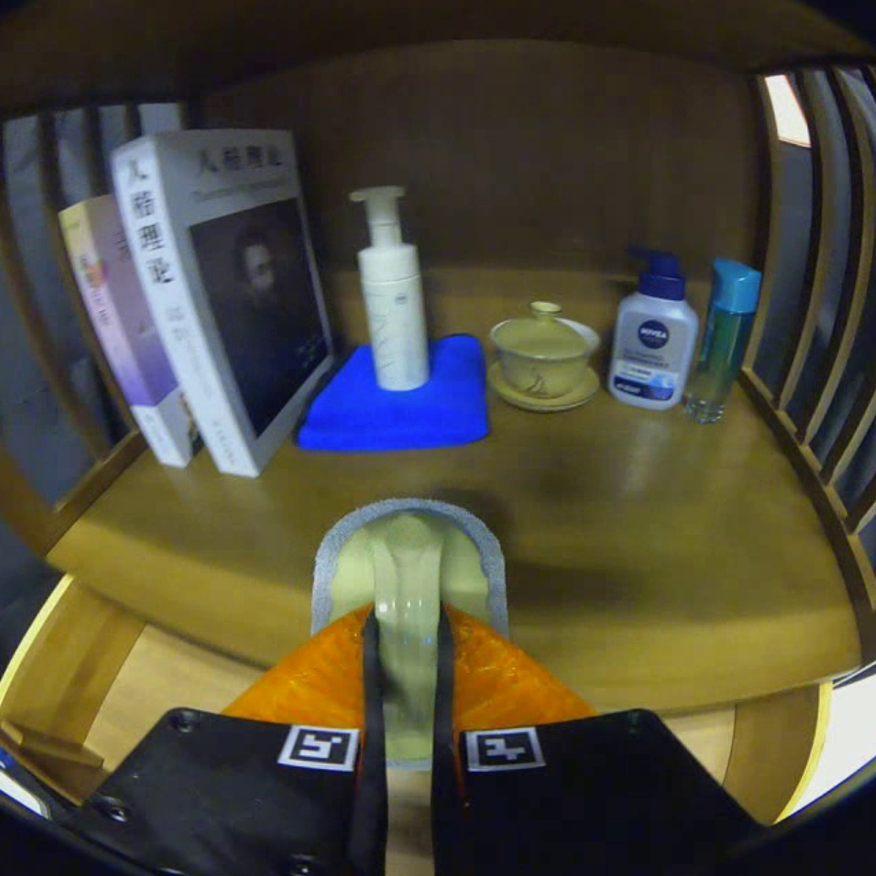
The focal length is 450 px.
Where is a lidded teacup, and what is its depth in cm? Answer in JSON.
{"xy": [542, 353], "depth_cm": 29.0}
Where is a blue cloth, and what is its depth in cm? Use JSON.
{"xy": [395, 406], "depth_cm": 31.7}
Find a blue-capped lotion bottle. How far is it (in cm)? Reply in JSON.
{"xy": [651, 346], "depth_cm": 28.5}
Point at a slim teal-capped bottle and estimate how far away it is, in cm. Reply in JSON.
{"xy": [723, 339], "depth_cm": 25.1}
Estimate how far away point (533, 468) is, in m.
0.281
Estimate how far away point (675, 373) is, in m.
0.288
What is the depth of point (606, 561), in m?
0.212
